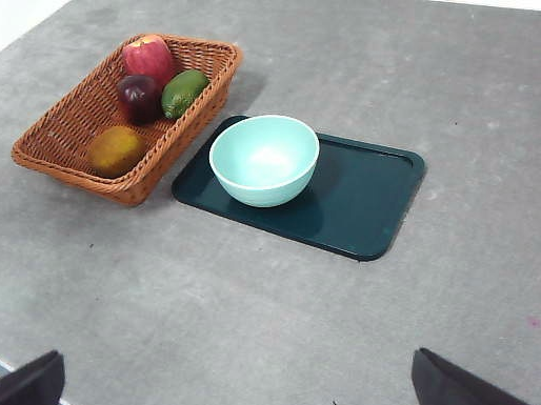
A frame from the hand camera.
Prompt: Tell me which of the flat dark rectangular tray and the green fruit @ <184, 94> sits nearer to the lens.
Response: flat dark rectangular tray

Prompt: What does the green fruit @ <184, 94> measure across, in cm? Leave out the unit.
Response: 4.2

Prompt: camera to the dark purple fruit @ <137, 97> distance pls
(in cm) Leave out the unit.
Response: 62.1

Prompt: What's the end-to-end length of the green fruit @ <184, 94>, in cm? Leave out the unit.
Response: 7.5

